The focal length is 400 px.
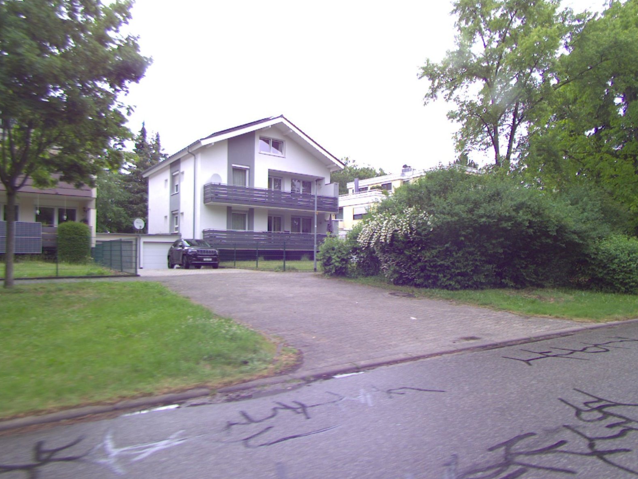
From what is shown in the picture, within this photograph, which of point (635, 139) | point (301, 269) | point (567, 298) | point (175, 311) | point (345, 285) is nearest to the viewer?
point (175, 311)

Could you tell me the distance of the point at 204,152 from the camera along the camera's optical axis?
25782mm

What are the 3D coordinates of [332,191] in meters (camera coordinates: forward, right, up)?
(30.69, 1.07, 3.49)

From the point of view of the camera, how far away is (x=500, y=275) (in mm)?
13234

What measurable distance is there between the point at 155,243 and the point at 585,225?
24858 mm

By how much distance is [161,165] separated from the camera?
31.9 m

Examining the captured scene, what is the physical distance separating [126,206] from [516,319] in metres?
47.4

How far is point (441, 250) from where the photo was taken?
12983mm

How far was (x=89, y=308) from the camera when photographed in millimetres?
7798

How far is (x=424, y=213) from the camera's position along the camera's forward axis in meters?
12.7

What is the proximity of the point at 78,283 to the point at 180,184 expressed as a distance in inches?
727

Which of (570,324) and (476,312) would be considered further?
(476,312)

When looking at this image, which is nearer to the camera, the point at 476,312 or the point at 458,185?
the point at 476,312

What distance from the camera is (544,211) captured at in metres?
13.5

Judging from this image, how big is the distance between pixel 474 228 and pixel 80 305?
10.7 m

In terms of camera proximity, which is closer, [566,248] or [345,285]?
[345,285]

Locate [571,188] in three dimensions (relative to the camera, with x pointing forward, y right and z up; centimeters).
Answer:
(1598, 1010, 196)

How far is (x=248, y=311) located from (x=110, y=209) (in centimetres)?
4051

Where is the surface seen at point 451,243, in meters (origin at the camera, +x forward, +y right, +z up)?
(12.58, 4.15, -0.11)

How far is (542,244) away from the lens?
44.7 ft

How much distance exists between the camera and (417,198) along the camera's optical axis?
14.5m

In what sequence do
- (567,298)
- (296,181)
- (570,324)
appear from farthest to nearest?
(296,181) → (567,298) → (570,324)

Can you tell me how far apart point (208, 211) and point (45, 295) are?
56.8ft
